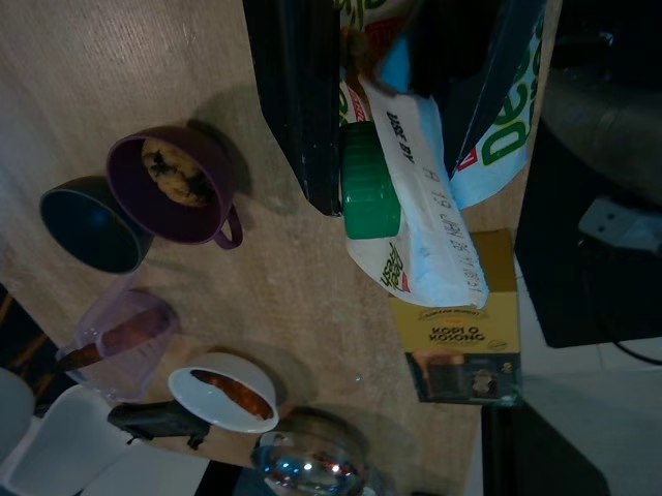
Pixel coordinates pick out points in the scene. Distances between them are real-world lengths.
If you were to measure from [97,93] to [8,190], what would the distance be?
0.653 ft

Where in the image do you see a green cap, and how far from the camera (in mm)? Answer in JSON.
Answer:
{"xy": [369, 196], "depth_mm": 80}

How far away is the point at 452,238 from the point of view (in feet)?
0.251

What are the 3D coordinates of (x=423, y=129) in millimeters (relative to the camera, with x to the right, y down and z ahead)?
(14, -17, 64)

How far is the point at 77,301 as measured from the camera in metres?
0.578

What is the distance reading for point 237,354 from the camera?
1.892 ft

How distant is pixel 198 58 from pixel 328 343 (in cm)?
34.2

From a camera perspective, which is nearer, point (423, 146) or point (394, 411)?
point (423, 146)

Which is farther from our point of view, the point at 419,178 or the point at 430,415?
the point at 430,415

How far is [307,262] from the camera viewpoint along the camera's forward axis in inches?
17.21

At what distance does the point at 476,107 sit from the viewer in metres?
0.065

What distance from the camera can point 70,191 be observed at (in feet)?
1.223

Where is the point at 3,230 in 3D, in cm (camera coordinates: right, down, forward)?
(-40.1, -1.5, 51.0)

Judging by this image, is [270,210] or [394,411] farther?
[394,411]

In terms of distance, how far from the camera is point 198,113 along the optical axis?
13.68 inches

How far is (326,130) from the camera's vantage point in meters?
0.067

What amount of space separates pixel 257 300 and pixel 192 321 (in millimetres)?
117

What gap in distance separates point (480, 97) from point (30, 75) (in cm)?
42.7
